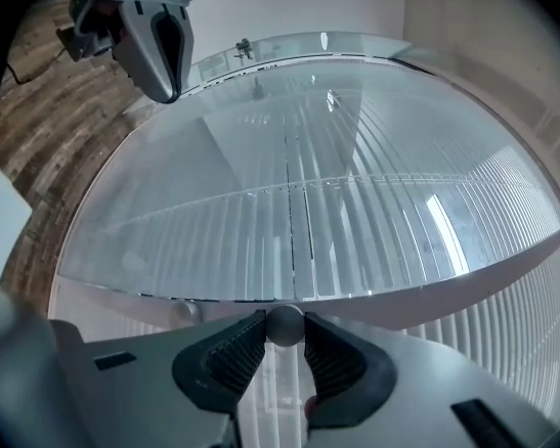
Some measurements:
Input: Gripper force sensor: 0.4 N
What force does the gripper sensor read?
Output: The gripper force sensor reads 0.4 N.
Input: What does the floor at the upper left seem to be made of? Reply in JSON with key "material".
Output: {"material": "wood"}
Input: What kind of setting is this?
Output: indoors, in a room
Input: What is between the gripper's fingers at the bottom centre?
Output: It is a small, round grey knob.
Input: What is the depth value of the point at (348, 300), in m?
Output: 0.102
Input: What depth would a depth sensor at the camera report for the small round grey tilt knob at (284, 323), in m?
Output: 0.100
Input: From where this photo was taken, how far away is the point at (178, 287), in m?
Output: 0.148
